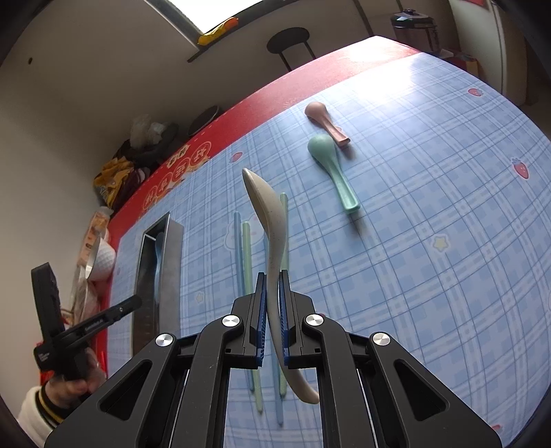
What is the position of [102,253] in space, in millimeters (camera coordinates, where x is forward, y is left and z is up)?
(475, 496, -72)

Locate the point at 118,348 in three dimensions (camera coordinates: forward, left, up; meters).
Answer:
(0.332, 0.349, -0.273)

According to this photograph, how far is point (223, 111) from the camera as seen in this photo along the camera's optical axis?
1.057 metres

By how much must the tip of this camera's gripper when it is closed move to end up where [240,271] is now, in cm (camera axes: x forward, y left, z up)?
(11.8, 3.8, -1.3)

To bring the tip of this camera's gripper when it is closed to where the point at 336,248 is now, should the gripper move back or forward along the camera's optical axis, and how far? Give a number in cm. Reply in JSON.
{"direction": "forward", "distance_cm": 6.8}

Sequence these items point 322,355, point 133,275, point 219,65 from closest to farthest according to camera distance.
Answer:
point 322,355, point 133,275, point 219,65

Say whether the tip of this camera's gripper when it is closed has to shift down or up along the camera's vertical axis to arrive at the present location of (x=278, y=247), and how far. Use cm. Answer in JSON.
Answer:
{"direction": "up", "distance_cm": 2.6}

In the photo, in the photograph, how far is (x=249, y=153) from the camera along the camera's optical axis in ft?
1.161

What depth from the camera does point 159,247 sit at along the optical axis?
1.140ft

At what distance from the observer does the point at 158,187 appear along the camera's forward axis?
538mm

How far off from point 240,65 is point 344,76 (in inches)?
35.78

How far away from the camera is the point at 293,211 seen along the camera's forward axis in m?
0.245

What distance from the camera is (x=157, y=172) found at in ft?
2.021

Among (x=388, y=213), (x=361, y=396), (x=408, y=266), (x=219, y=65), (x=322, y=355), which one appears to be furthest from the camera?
(x=219, y=65)

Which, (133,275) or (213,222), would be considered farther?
(133,275)

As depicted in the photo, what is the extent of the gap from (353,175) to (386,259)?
0.340 ft

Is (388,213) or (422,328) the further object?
(388,213)

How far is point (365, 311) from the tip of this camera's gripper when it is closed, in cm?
8.9

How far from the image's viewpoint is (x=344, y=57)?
365mm

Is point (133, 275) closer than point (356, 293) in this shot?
No

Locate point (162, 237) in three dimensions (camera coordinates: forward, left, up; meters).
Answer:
(0.350, 0.199, -0.016)

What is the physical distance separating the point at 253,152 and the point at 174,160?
0.347 m

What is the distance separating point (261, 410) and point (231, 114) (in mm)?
598

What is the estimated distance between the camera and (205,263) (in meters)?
0.287

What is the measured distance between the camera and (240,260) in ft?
0.837

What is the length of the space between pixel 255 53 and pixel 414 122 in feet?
3.610

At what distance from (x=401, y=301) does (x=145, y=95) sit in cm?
145.2
